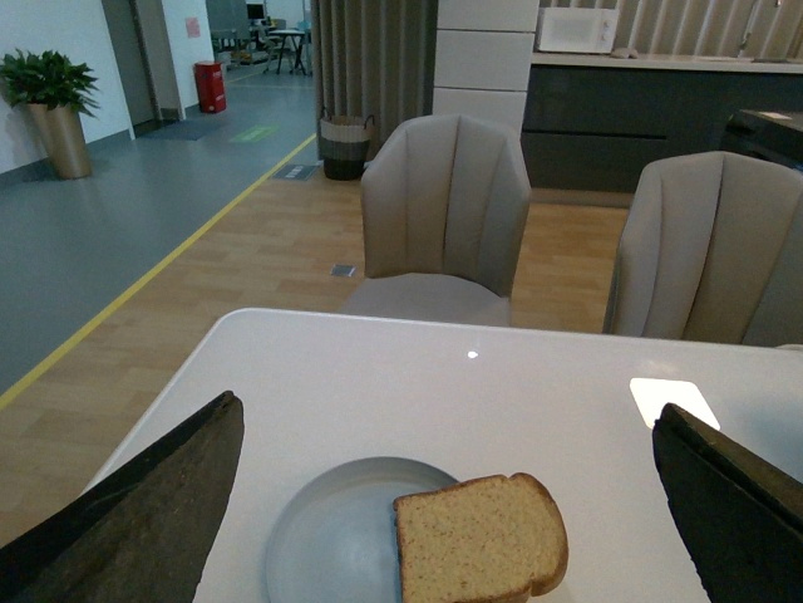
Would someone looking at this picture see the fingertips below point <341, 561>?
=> No.
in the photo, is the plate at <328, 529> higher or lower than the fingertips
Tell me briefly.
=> The plate at <328, 529> is lower in the photo.
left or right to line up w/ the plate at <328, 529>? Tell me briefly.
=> Easy: left.
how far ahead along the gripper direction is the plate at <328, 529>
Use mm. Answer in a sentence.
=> That'd be 226 mm.
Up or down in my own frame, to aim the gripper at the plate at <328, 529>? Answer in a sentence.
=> Go down.
